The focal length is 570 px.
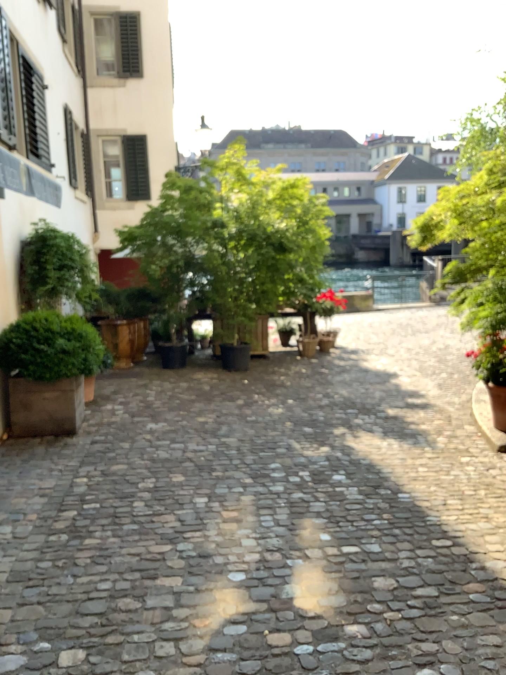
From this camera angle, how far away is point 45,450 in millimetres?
4695

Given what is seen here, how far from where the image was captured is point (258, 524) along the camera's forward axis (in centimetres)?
334

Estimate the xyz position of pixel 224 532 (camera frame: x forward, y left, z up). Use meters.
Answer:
(3.24, 0.17, -1.12)

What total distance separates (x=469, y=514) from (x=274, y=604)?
5.13 feet

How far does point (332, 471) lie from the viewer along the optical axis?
423 cm

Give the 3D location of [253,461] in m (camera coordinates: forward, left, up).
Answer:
(4.47, 0.01, -0.99)

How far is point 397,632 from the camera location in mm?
2330

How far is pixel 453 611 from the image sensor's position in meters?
2.48

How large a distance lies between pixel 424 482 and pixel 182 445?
201 centimetres

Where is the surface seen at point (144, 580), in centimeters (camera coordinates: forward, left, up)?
(273, 52, -117)

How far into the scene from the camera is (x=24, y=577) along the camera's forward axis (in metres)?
2.78

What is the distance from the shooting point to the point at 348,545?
10.1ft

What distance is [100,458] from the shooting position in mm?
4504

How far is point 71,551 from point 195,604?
86 cm

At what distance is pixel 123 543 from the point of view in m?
3.10
